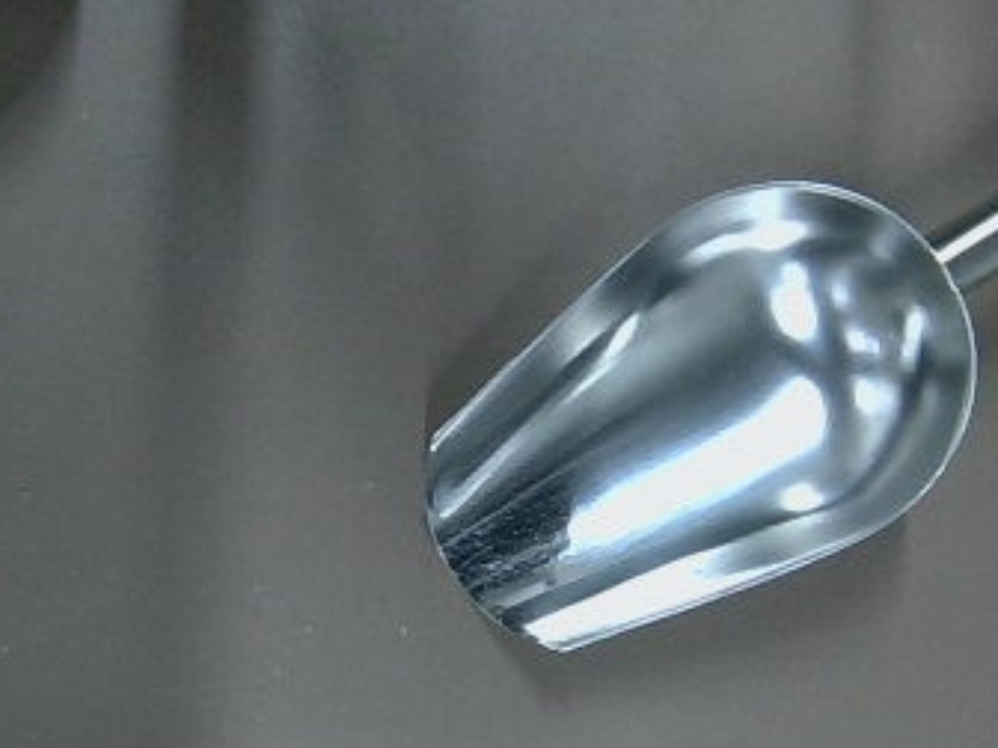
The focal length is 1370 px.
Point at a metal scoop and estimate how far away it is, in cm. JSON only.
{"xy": [702, 425], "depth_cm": 36.8}
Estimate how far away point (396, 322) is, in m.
0.40
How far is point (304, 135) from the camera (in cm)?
39.7
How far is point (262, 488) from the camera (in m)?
0.39
